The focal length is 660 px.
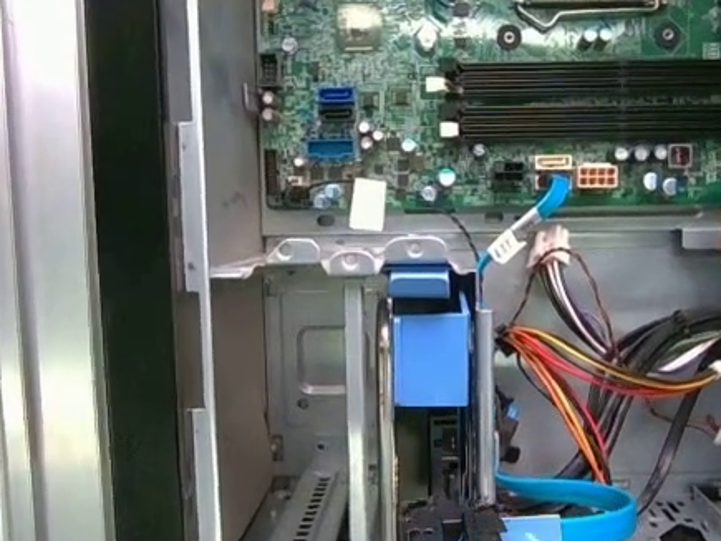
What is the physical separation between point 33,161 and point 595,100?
0.959 ft

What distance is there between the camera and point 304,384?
1.149 feet

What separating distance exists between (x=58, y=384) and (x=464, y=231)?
0.24 metres

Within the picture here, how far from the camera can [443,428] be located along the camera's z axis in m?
0.19

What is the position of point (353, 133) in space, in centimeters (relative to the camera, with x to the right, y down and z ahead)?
(-0.3, -6.7, 32.3)

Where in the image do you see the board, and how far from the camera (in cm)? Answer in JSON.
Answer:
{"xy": [522, 25], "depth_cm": 31.3}

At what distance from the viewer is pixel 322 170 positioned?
325mm

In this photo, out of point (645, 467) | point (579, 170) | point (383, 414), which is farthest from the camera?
point (645, 467)

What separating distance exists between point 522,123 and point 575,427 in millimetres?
143

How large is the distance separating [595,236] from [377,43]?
0.14 metres

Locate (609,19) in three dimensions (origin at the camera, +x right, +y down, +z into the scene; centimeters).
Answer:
(12.0, -12.1, 30.8)

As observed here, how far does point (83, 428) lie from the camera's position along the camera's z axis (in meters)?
0.37

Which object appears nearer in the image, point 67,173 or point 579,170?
point 579,170

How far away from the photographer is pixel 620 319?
0.33m

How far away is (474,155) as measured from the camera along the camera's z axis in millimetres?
313

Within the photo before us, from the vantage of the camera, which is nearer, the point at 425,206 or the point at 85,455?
the point at 425,206

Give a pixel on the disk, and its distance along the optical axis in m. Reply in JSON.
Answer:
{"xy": [428, 349], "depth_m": 0.185}

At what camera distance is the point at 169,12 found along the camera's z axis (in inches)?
6.86

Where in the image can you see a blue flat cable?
(599, 526)

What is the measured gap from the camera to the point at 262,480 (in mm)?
321
